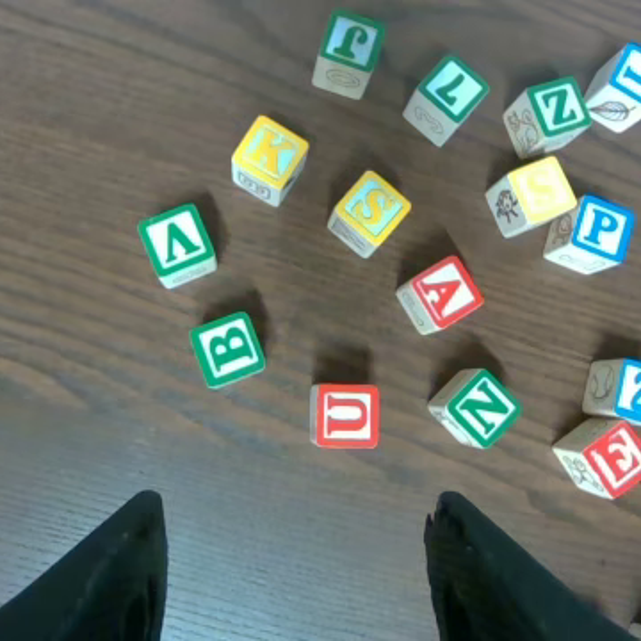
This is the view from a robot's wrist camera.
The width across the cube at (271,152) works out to thirty-four millimetres.
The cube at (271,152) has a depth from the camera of two hundred ninety-four millimetres.
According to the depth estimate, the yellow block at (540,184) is three hundred four millimetres from the camera.
